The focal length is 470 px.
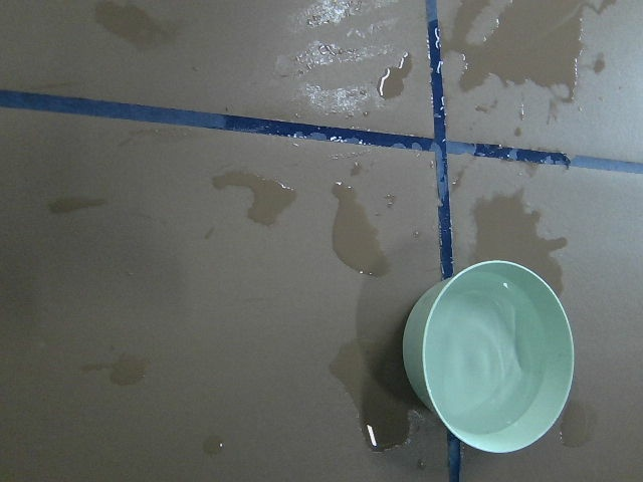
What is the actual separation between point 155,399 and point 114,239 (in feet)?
0.31

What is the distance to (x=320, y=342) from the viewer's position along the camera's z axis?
0.30 metres

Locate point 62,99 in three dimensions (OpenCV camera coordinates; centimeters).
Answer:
(-14.7, -8.2, 26.5)

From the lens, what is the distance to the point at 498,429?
0.31 metres

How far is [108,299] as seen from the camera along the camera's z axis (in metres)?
0.26

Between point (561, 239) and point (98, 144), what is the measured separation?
0.35 m

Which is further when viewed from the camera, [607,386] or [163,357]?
[607,386]

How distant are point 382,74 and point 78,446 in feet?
1.00

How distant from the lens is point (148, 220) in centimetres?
27.4

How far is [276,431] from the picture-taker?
0.943 feet

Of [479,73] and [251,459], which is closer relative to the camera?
[251,459]

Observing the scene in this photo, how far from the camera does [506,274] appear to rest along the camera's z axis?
0.32 meters

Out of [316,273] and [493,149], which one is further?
[493,149]

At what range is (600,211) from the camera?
0.40 m

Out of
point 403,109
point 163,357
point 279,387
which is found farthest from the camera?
point 403,109

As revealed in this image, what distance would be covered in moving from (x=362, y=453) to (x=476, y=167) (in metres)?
0.22

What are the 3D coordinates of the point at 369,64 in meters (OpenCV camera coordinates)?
(0.034, -0.129, 0.337)

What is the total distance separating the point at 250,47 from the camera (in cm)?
30.8

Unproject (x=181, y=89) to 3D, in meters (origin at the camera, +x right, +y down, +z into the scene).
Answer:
(-0.087, -0.095, 0.289)

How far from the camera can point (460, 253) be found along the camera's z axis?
348mm

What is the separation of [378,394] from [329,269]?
0.09 meters

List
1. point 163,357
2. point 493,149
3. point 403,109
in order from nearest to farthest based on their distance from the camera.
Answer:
point 163,357
point 403,109
point 493,149

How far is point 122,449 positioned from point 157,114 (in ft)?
0.63
